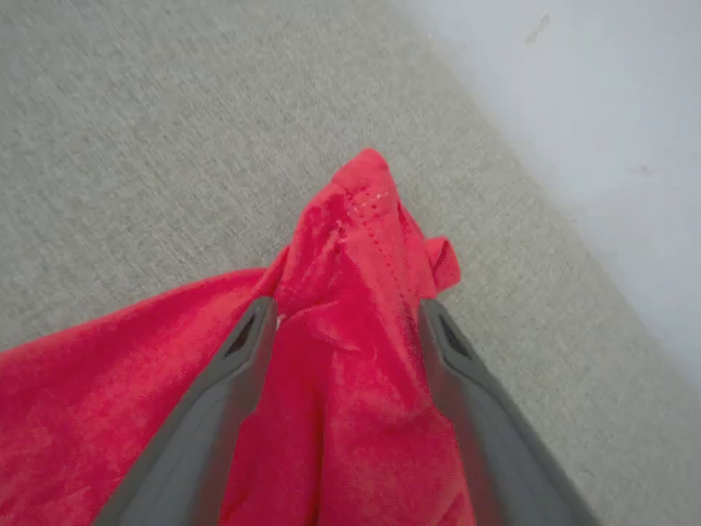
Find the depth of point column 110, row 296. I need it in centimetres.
11.6 centimetres

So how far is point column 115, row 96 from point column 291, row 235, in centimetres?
8.5 centimetres

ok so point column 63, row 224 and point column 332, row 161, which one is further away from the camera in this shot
point column 332, row 161

